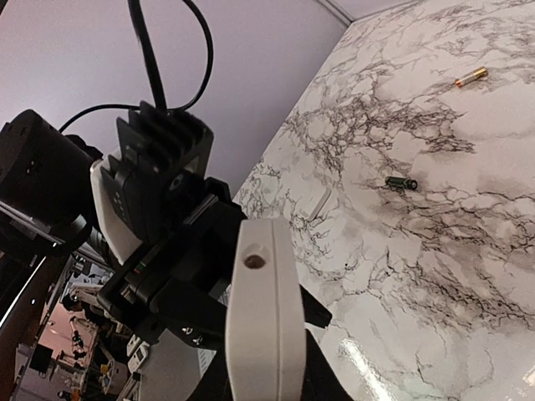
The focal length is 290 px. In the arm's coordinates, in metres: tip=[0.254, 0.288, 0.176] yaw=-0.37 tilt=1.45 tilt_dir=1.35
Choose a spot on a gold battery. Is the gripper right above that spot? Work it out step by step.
Gold battery: pixel (481, 71)
Spot straight below the gripper: (443, 376)
Error right in the image: about 0.206 m
Error up in the image: about 0.232 m
Image right, in the arm's axes = (cos(yaw), sin(yaw)) = (cos(-0.37), sin(-0.37)) = (0.932, -0.362)
Image up, in the arm's axes = (-sin(yaw), cos(yaw)) = (0.362, 0.932)
Move = error right * image right + error up * image up = 0.206 * (0.932, -0.362) + 0.232 * (0.362, 0.932) = (0.276, 0.142) m
Goal = tip + move = (0.254, 0.288) + (0.276, 0.142) = (0.530, 0.430) m
Distance to move = sqrt(0.276^2 + 0.142^2) = 0.310 m
Lined up (within 0.02 m)? 0.310 >= 0.02, so no
